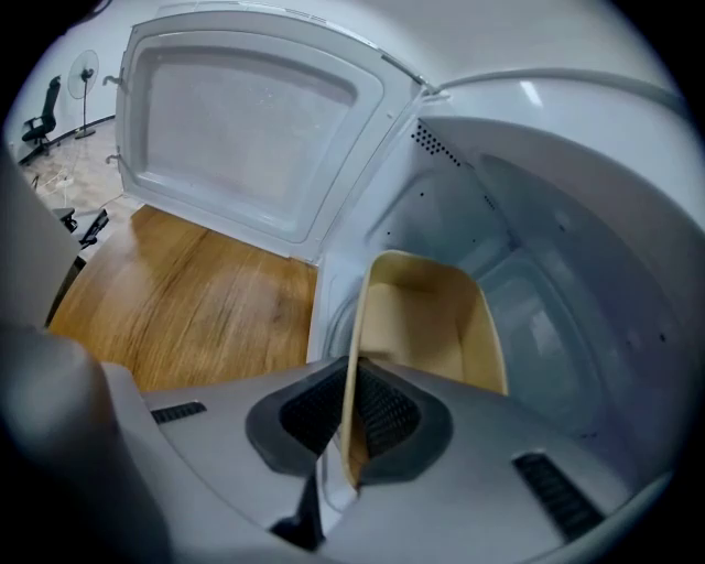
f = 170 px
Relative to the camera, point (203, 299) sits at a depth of 14 centimetres.
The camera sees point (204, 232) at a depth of 18 centimetres.
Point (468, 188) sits 15 centimetres from the camera.
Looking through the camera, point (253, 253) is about 21 centimetres away.
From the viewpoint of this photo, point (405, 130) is 11 centimetres away.
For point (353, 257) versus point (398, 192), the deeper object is point (353, 257).
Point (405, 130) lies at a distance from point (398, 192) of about 6 centimetres.
